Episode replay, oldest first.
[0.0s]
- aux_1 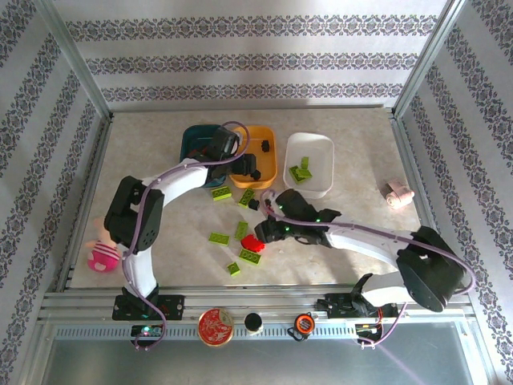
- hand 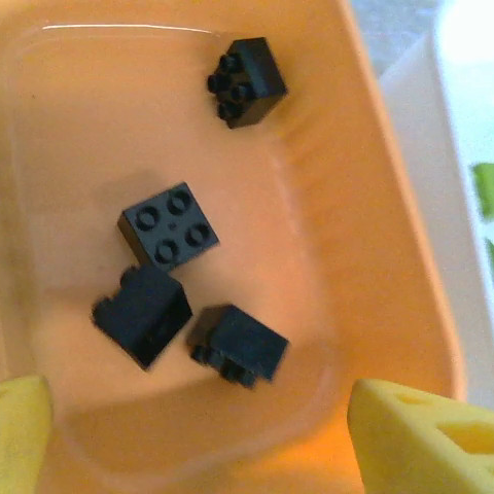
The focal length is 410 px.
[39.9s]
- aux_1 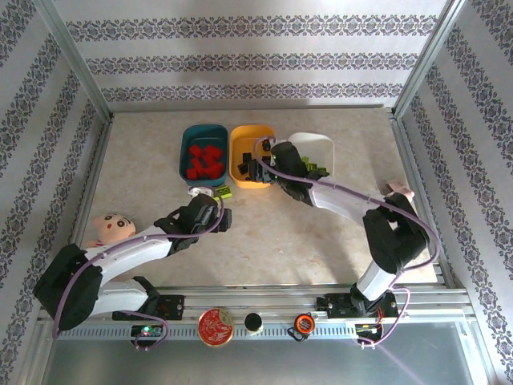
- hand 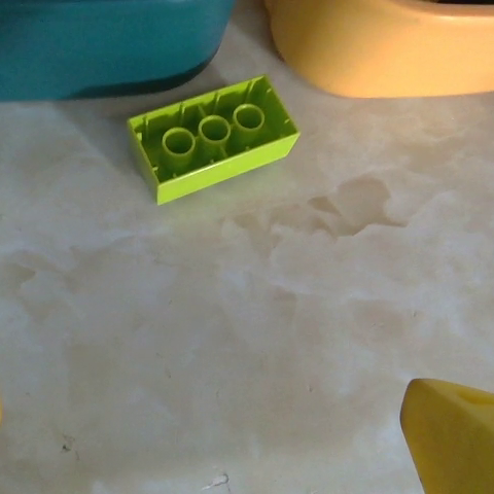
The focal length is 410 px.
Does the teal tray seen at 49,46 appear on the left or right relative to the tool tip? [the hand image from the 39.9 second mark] left
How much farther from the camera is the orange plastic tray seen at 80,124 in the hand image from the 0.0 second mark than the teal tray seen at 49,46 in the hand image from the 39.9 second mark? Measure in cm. 5.1
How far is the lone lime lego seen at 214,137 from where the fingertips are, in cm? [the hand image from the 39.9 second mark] 11.3
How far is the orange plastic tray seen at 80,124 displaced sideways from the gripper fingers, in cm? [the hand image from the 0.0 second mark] left by 5.6
